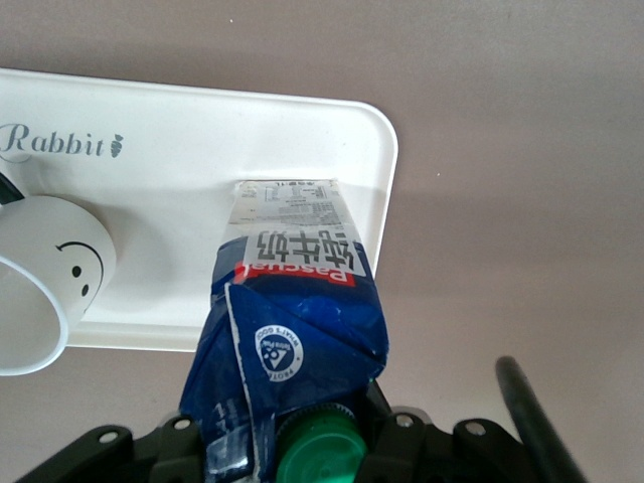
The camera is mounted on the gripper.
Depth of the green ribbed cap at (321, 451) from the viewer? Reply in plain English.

The range from the camera to the green ribbed cap at (321, 451) is 10.7cm.

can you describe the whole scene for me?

a white tray with the word rabbit printed on it sits on a plain greyish-brown surface, and a white mug with a smiley face lies on its side at the left. in front, black gripper parts hold a blue carton with a green cap and a white and red label.

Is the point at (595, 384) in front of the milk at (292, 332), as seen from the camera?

nope

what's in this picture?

a gripper is holding a blue carton with a green cap over a white tray, with a white mug lying on its side to the left.

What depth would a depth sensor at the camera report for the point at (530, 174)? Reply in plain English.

The camera sees the point at (530, 174) at a depth of 29.6cm.

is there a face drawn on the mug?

yes, it has a simple smiley face on it.

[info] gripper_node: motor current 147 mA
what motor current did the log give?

147 mA

